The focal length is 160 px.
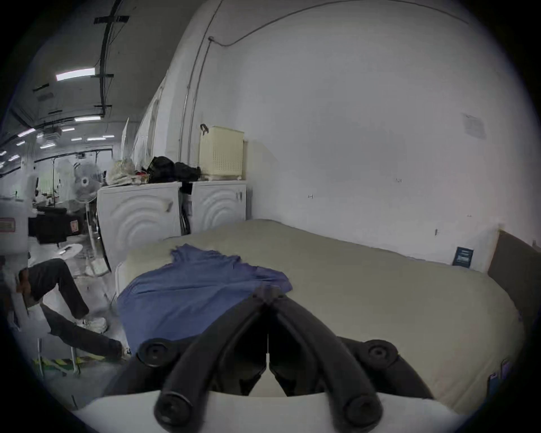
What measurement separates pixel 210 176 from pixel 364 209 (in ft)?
4.070

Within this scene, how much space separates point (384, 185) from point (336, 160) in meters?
0.387

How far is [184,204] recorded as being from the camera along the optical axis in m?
1.077

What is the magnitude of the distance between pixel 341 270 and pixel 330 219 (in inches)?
22.23

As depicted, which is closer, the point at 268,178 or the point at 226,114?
the point at 268,178

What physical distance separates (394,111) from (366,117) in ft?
0.713

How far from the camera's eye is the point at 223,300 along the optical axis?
422 mm

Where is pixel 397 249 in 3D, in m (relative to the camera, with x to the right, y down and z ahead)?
(0.859, 0.219, 0.847)

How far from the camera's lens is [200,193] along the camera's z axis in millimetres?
1092

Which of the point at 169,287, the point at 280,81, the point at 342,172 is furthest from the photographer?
the point at 280,81

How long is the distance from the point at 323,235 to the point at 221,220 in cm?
83.2

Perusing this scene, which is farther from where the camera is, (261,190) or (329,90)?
(261,190)

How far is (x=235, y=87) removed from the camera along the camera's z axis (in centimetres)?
152.8

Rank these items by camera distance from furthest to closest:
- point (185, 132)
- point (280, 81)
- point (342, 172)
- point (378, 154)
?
1. point (185, 132)
2. point (280, 81)
3. point (342, 172)
4. point (378, 154)

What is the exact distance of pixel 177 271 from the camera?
0.536 m

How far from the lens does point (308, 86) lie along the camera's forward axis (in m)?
1.031

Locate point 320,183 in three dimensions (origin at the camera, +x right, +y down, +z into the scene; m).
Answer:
(0.377, -0.248, 1.150)

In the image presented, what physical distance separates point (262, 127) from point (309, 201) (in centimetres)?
84.9

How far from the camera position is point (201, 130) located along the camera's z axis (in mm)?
1283

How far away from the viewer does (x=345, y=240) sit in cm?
108.5

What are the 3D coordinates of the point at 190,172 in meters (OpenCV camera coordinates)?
(-0.606, -0.335, 1.080)

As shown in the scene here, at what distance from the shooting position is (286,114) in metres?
1.212

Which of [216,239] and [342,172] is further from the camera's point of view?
[342,172]
